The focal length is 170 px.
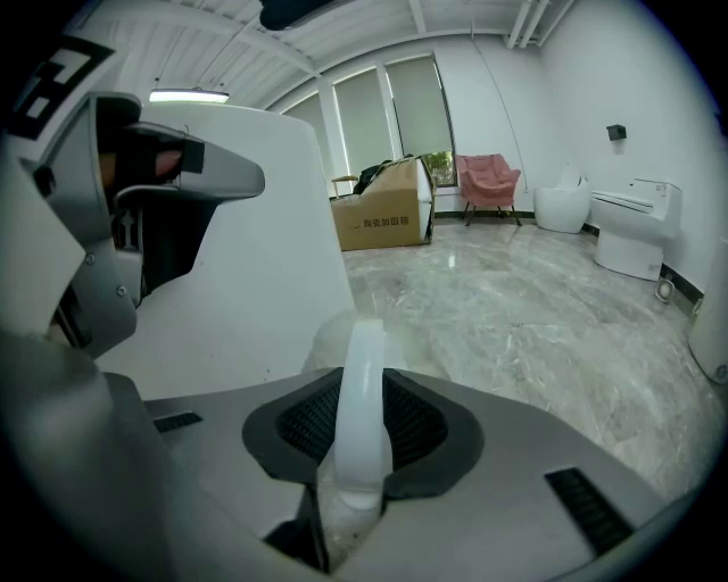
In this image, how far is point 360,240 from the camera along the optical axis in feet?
4.74

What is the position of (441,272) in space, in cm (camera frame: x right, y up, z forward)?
(39.8, 7.9, 86.8)

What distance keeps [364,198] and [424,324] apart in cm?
109.0

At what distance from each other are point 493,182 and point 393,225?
1.58 meters

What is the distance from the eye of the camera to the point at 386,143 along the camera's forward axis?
2.14 metres

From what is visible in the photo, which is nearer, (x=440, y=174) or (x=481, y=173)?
(x=481, y=173)

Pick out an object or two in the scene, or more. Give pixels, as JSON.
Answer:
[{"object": "pink chair", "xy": [488, 183]}]

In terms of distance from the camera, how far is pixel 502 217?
1905 mm

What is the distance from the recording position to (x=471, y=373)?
366 mm

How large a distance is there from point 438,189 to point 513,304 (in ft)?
7.27

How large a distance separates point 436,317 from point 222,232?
0.61 m

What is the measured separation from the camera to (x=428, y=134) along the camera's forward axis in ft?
6.27

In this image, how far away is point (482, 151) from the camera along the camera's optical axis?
1664mm

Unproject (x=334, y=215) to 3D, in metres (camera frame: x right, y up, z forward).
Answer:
(-0.278, 0.626, 1.419)

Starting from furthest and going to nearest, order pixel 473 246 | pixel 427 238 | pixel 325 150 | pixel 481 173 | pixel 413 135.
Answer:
pixel 325 150, pixel 413 135, pixel 481 173, pixel 427 238, pixel 473 246

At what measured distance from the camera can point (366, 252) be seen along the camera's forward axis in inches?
54.37

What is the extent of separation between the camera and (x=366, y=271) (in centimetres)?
106.3

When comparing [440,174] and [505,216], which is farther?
[440,174]
